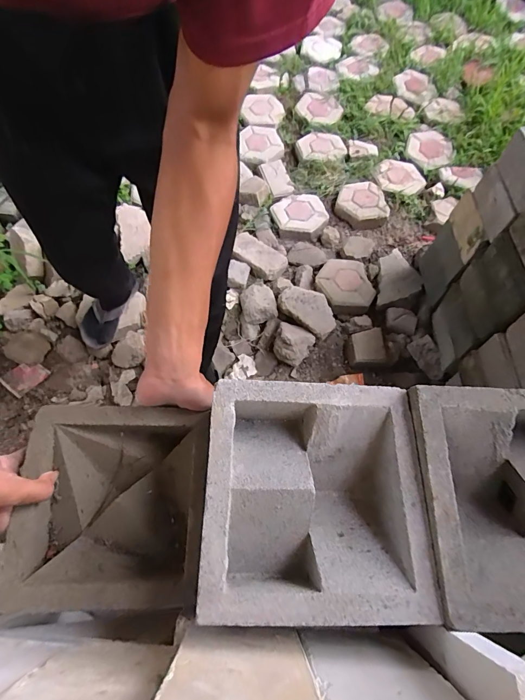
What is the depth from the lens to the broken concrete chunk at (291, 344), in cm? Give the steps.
Edges: (275, 337), (309, 353)
Real size across the view ≈ 11.7 cm
Apparent size = √((309 − 275)² + (353 − 337)²) = 38 px
Focal length ≈ 360 px
Depth = focal length × real size ÷ apparent size = 360 × 11.7 ÷ 38 = 110.8 cm
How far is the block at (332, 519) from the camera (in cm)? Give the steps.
Edges: (318, 383), (318, 627)
Real size across the view ≈ 23.5 cm
Apparent size = 627 − 383 = 244 px
Depth = focal length × real size ÷ apparent size = 360 × 23.5 ÷ 244 = 34.7 cm
